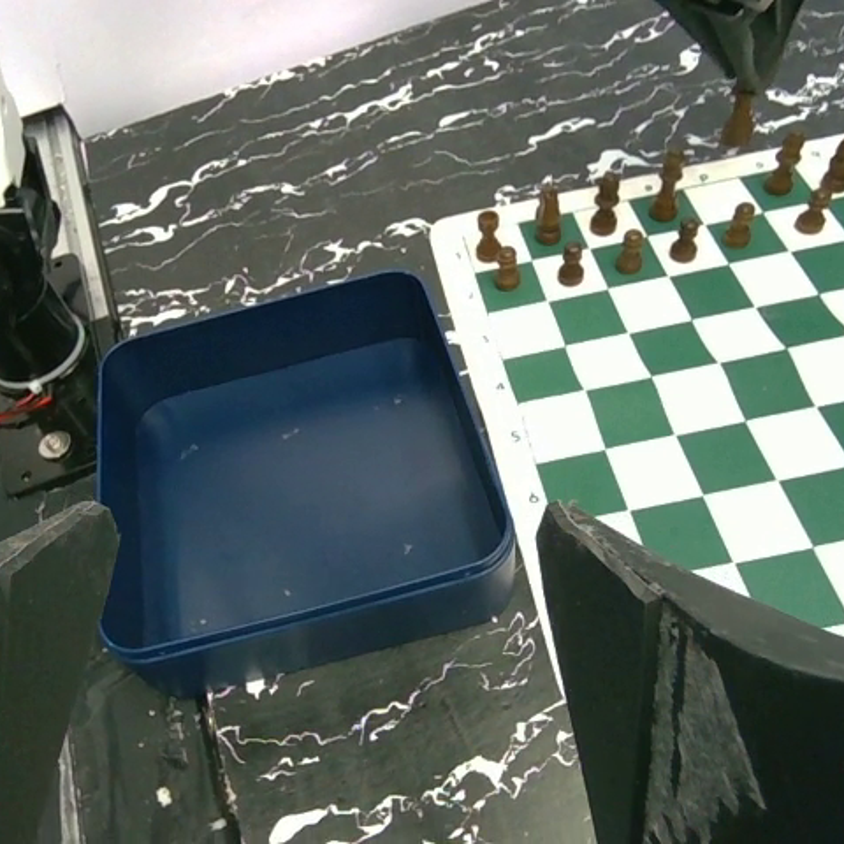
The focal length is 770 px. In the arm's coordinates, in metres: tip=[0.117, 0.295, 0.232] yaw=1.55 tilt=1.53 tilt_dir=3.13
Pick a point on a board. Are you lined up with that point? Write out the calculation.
Board: at (807, 403)
Going straight down, the gripper lands at: (428, 783)
Offset right in the image ≈ 0.209 m
Offset up in the image ≈ 0.171 m
Image right, in the arm's axes = (cos(yaw), sin(yaw)) = (cos(1.55), sin(1.55)) = (0.021, 1.000)
Image up, in the arm's axes = (-sin(yaw), cos(yaw)) = (-1.000, 0.021)
Move = offset right · image right + offset up · image up = 0.209 · (0.021, 1.000) + 0.171 · (-1.000, 0.021) = (-0.167, 0.213) m
New position = tip + move = (0.117, 0.295) + (-0.167, 0.213) = (-0.050, 0.508) m
Distance to move = √((-0.167)² + 0.213²) = 0.271 m
Lined up (within 0.02 m)? 0.271 ≥ 0.02, so no
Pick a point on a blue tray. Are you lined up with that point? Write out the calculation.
Blue tray: at (301, 496)
Going straight down, the gripper lands at: (428, 783)
Offset right in the image ≈ -0.058 m
Offset up in the image ≈ 0.146 m
Image right, in the arm's axes = (cos(yaw), sin(yaw)) = (cos(1.55), sin(1.55)) = (0.021, 1.000)
Image up, in the arm's axes = (-sin(yaw), cos(yaw)) = (-1.000, 0.021)
Move = offset right · image right + offset up · image up = -0.058 · (0.021, 1.000) + 0.146 · (-1.000, 0.021) = (-0.147, -0.055) m
New position = tip + move = (0.117, 0.295) + (-0.147, -0.055) = (-0.030, 0.240) m
Distance to move = √((-0.147)² + (-0.055)²) = 0.157 m
Lined up (within 0.02 m)? 0.157 ≥ 0.02, so no
